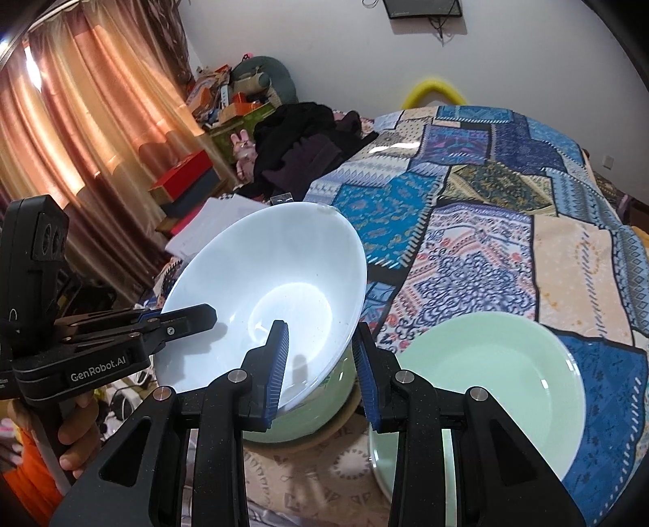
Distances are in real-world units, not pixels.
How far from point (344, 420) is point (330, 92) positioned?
1.749 metres

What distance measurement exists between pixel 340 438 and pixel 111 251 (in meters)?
1.706

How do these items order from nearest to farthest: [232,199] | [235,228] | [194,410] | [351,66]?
[194,410] < [235,228] < [232,199] < [351,66]

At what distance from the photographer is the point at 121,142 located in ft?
3.539

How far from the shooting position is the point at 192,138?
138.3 cm

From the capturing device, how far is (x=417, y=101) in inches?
45.44

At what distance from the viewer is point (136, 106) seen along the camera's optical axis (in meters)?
1.069

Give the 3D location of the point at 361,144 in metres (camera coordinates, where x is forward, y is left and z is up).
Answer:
(0.744, -0.144, 0.408)

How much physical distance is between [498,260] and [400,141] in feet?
1.748

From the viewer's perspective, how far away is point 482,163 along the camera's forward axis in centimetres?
39.8

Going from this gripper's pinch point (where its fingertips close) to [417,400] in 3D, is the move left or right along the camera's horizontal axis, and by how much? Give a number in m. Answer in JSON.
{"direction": "right", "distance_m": 0.029}

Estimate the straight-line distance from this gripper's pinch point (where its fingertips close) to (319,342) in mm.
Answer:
15

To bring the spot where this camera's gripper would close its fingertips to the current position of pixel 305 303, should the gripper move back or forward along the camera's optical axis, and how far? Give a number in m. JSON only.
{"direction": "forward", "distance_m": 0.036}

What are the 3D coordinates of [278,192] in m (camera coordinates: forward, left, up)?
(0.665, 0.110, 0.213)

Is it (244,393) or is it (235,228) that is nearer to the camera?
(244,393)

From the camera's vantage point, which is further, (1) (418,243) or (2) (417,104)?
(2) (417,104)

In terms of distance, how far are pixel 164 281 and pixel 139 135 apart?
128.4cm

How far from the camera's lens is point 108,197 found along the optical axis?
110.4 cm

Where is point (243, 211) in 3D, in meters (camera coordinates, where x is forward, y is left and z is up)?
(0.746, 0.232, 0.179)

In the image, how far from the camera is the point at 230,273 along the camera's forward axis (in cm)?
18.6

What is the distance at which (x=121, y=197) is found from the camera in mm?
1157

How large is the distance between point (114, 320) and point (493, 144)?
2.569ft

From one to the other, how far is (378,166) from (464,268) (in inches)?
15.68

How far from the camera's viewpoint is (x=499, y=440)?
46 mm

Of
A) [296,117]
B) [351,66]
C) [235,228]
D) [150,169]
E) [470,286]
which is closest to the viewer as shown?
[235,228]

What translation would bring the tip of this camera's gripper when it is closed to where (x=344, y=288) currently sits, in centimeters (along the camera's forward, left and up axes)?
(1.2, -1.4, 2.5)
